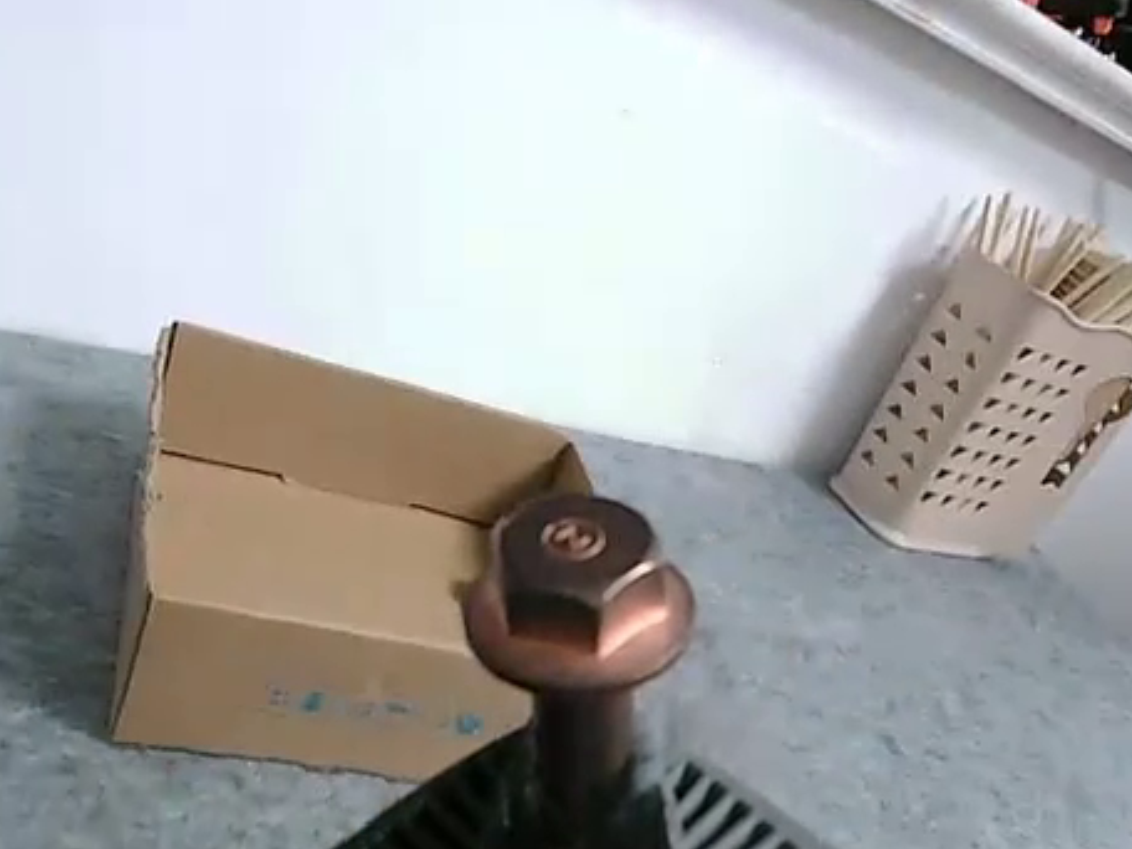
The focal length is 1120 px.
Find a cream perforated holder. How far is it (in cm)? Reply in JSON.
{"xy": [1011, 393], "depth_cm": 57.4}
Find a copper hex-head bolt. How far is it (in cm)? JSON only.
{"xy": [577, 616], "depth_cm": 10.0}
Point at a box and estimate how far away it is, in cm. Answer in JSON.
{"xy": [316, 510], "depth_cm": 41.8}
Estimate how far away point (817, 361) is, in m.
0.612
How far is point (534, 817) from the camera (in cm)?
11.8
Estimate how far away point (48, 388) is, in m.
0.408
